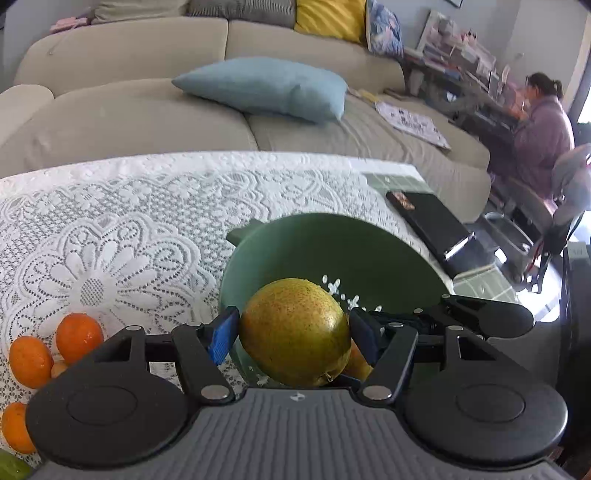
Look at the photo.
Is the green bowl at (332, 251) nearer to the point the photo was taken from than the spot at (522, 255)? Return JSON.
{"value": true}
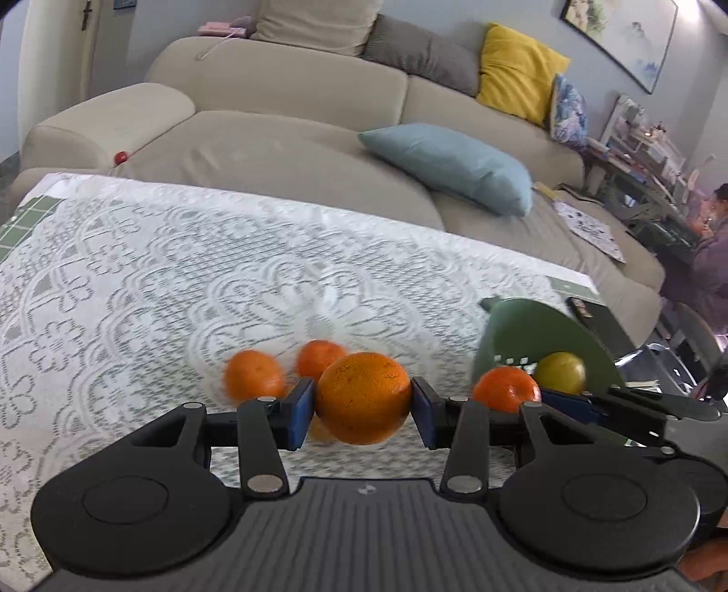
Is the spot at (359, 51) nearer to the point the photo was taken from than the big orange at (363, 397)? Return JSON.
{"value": false}
